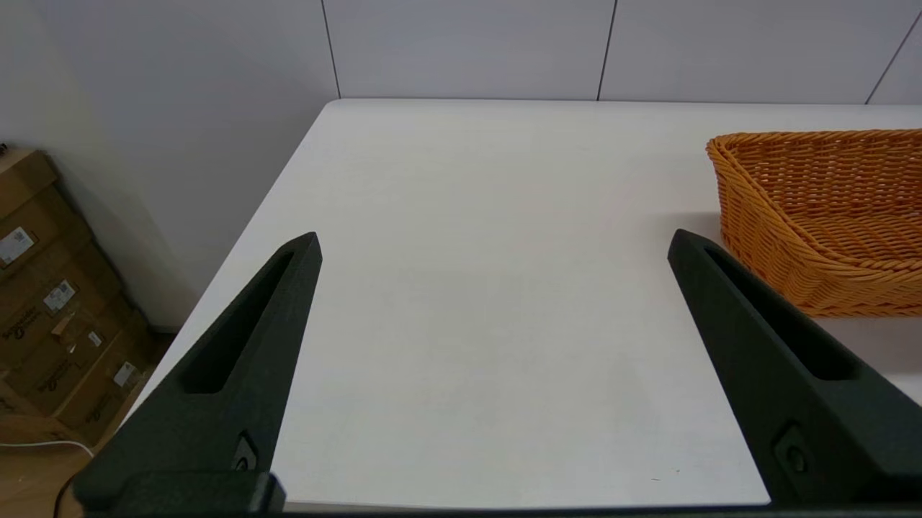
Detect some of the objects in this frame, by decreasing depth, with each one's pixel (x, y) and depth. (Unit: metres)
brown cardboard box: [92, 406], 1.001 m
brown cardboard box: [85, 285], 0.957 m
brown cardboard box: [46, 378], 0.891 m
brown cardboard box: [31, 228], 0.832 m
brown cardboard box: [15, 290], 0.814 m
brown cardboard box: [24, 173], 0.807 m
brown wicker basket: [831, 221], 0.463 m

